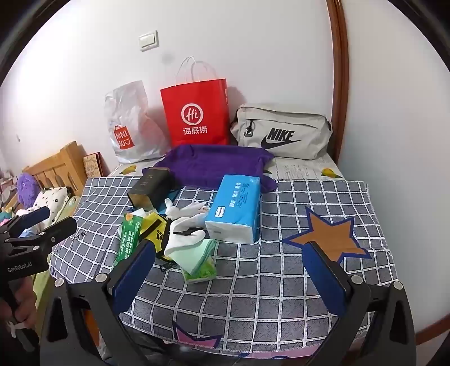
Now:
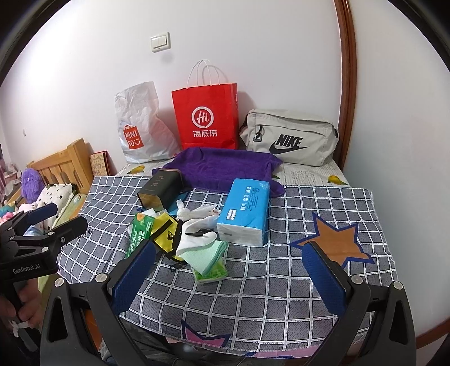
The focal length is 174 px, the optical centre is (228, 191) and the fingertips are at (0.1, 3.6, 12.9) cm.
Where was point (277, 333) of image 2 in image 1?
[269, 334]
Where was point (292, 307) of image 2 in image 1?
[285, 306]
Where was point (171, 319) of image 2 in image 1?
[162, 320]
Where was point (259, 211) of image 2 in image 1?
[249, 207]
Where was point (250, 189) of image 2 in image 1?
[239, 185]
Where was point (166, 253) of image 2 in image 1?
[156, 253]
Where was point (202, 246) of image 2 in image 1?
[190, 245]
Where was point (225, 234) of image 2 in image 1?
[214, 232]
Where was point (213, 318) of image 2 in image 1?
[204, 318]
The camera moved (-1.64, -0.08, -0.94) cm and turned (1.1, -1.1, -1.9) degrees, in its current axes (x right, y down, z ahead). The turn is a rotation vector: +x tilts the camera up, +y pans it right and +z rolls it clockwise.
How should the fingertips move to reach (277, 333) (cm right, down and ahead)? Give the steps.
Same point in image 1: (269, 334)
Lens distortion: too large to triangulate
Estimated depth ~ 19.4 cm
Right of the camera ~ 7.5 cm
Down from the camera ~ 22.1 cm
Offset = (right, down, depth) - fingertips = (7.5, 22.1, 19.4) - (0.1, 3.6, 12.9) = (7.4, 18.5, 6.5) cm
Would the fingertips close on that exact spot? no
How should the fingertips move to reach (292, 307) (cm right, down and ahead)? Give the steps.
Same point in image 1: (285, 306)
Lens distortion: too large to triangulate
Estimated depth ~ 22.5 cm
Right of the camera ~ 10.6 cm
Down from the camera ~ 19.1 cm
Offset = (right, down, depth) - fingertips = (10.6, 19.1, 22.5) - (0.1, 3.6, 12.9) = (10.5, 15.5, 9.6) cm
Would the fingertips close on that exact spot? no
